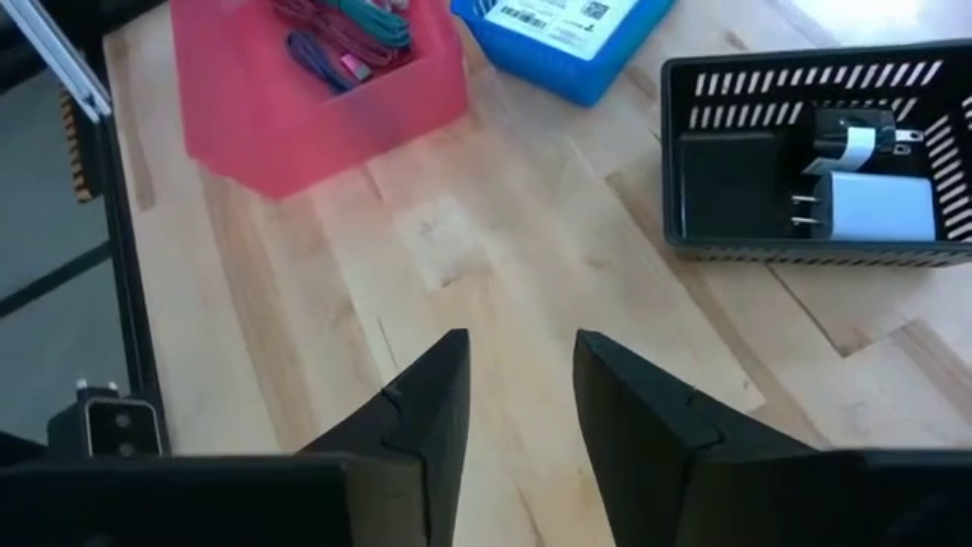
Query: If something struck the white charger at (880, 205) on its left as seen in the photo, would the white charger at (880, 205) move toward the edge or the middle of the frame?
A) the edge
B) the middle
Result: A
Query: Cropping away the half of the image without the part of the pink tray at (260, 105), which half would be kept, right or left?
A) right
B) left
Result: B
